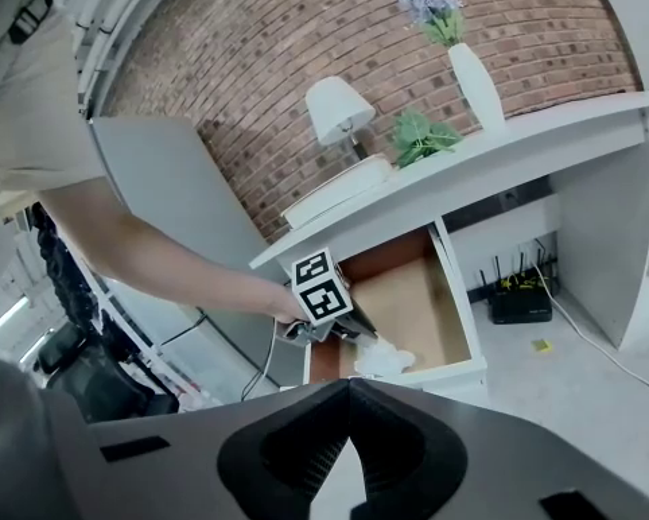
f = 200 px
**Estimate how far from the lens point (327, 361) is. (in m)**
0.405

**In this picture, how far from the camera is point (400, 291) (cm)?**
43.7

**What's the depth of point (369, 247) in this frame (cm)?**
36.0

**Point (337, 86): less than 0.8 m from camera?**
yes

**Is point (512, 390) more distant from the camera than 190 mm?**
yes

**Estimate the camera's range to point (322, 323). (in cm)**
28.9

